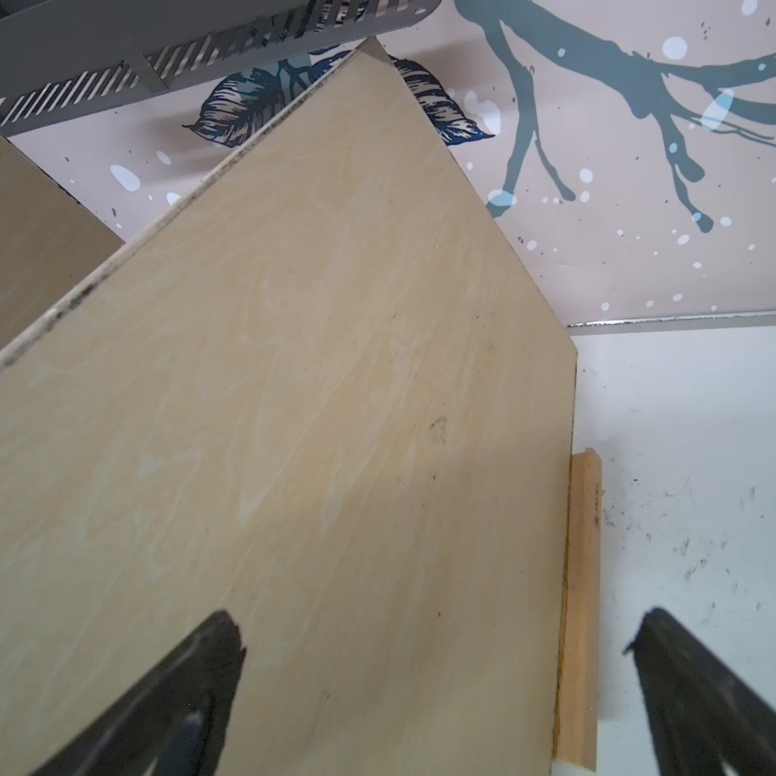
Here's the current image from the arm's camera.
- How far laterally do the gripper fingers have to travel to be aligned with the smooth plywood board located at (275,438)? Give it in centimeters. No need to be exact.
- 6 cm to the left
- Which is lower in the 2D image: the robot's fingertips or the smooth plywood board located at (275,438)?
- The robot's fingertips
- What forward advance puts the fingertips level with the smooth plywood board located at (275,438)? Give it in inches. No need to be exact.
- Approximately 3 in
